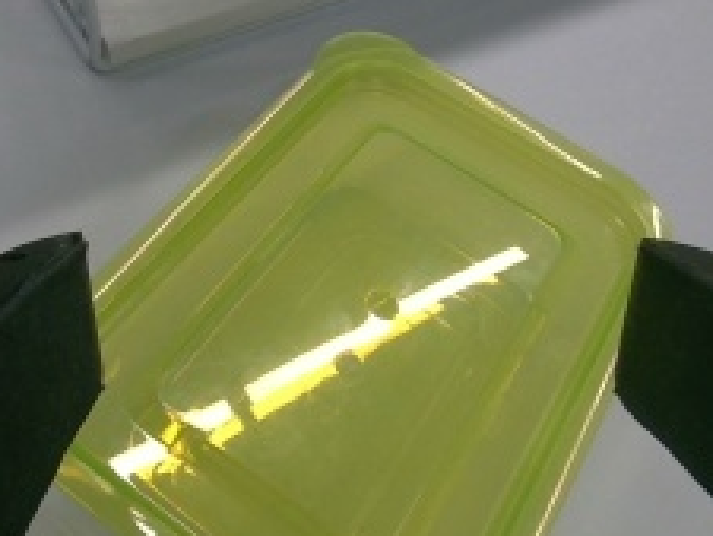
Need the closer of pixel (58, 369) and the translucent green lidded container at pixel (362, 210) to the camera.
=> Going with pixel (58, 369).
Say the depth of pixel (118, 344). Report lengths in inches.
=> Estimated at 7.6 inches.
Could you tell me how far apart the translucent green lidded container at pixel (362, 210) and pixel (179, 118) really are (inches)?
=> It comes to 2.8 inches.
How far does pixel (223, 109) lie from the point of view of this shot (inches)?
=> I'd say 9.6 inches.
